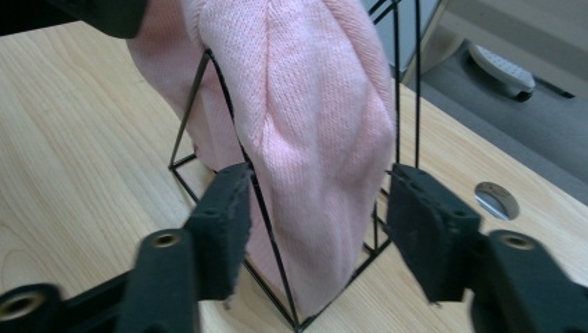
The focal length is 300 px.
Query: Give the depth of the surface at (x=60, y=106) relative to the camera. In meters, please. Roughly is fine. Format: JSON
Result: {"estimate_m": 0.33}
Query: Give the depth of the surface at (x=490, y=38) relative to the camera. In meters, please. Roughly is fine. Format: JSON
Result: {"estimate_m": 1.13}
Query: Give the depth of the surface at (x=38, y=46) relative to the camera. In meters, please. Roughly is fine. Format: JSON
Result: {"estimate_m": 0.38}
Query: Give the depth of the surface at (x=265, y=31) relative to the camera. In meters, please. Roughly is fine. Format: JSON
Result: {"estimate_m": 0.11}
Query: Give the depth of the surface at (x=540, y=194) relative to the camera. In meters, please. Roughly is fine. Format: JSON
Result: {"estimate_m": 0.34}
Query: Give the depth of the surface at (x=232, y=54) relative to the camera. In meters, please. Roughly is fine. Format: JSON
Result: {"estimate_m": 0.10}
